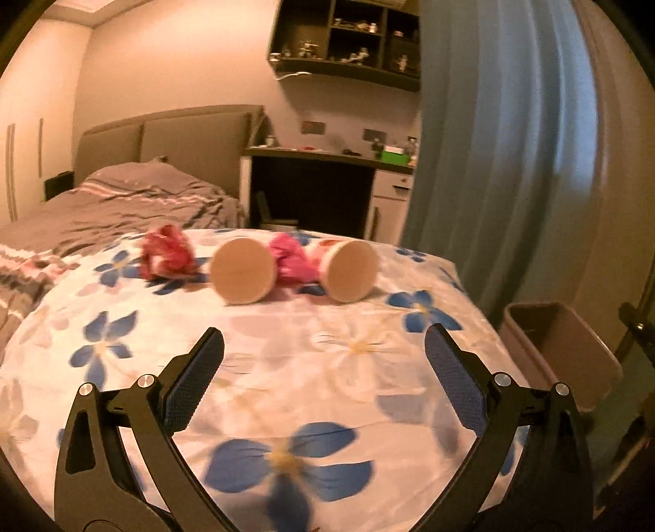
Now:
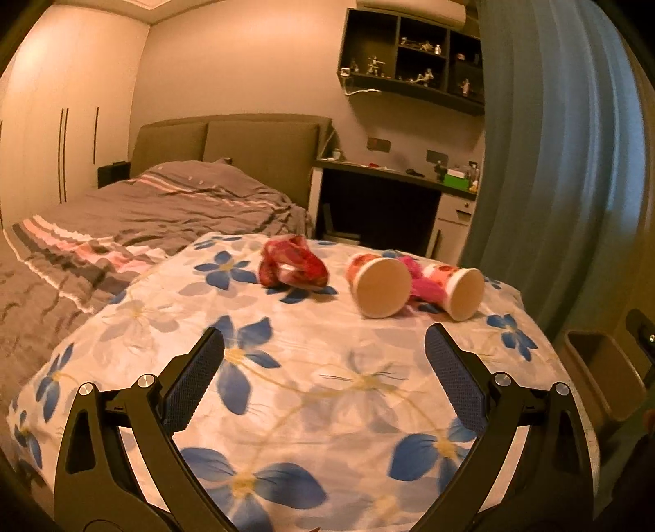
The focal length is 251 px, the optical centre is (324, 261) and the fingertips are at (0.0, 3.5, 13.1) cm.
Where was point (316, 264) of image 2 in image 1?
[181, 252]
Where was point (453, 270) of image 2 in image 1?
[329, 243]
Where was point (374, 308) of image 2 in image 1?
[234, 293]
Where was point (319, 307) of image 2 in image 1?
[187, 296]
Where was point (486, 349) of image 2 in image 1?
[375, 335]
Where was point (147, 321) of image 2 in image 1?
[49, 323]
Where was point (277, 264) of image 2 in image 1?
[150, 256]
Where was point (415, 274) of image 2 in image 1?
[290, 252]
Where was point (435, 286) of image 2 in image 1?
[312, 264]
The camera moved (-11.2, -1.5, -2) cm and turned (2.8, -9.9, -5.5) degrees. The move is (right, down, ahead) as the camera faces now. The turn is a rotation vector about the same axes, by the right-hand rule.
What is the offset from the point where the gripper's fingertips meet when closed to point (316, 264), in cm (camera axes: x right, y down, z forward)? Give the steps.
Same point in image 1: (181, 252)
Lens distortion: too large to triangulate
Depth ~ 30.7 cm
Right of the camera = (x - centre x) * depth / focal length = (316 - 324) * 30.7 / 251 = -1.0 cm
Down from the camera = (y - centre y) * depth / focal length = (264 - 261) * 30.7 / 251 = 0.4 cm
From the fingertips = (right, down, depth) - fingertips = (-1.0, 0.4, 30.7) - (0.0, 3.5, 13.1) = (-1.0, -3.1, 17.6) cm
If I closed now, would that point be between the fingertips? no
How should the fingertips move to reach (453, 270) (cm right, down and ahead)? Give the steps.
Same point in image 1: (329, 243)
Lens distortion: too large to triangulate
Depth ~ 29.9 cm
Right of the camera ~ 16.9 cm
Down from the camera ~ 1.2 cm
From the fingertips = (right, down, depth) - fingertips = (16.9, 1.2, 29.9) - (0.0, 3.5, 13.1) = (16.9, -2.3, 16.8) cm
If I closed now, would that point be between the fingertips? no
